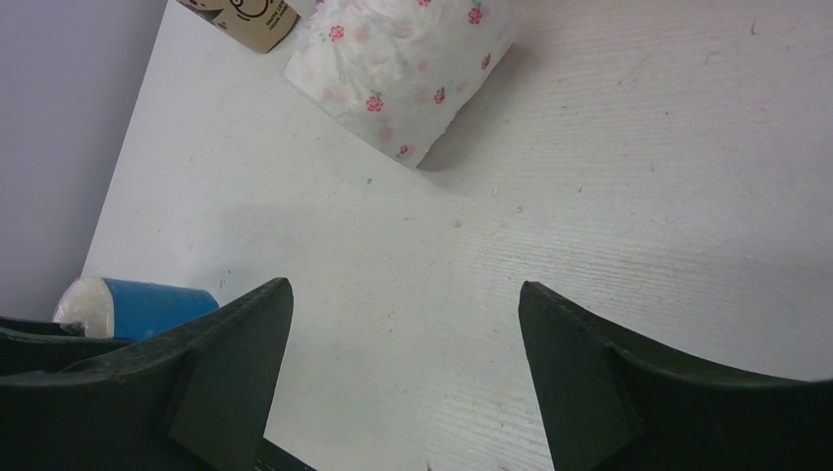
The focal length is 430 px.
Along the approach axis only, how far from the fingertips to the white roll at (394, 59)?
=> 5.7 inches from the fingertips.
